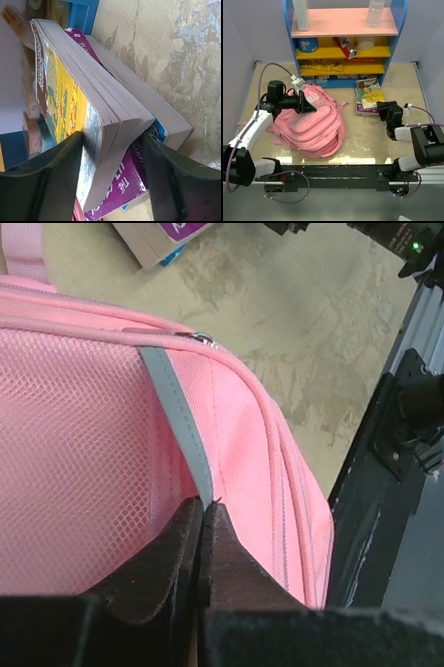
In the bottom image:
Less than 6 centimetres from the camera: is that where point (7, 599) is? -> Yes.
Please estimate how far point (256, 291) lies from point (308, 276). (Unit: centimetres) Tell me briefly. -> The vector from point (256, 291) to point (308, 276) has a length of 10.0 centimetres.
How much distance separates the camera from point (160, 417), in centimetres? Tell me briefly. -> From the lens, point (160, 417) is about 17.1 centimetres away.
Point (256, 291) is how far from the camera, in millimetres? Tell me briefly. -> From the viewpoint of this photo, point (256, 291) is 477 millimetres away.
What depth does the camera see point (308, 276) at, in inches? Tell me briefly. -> Point (308, 276) lies at roughly 21.3 inches from the camera.
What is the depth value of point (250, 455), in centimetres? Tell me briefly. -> The camera sees point (250, 455) at a depth of 17.3 centimetres.
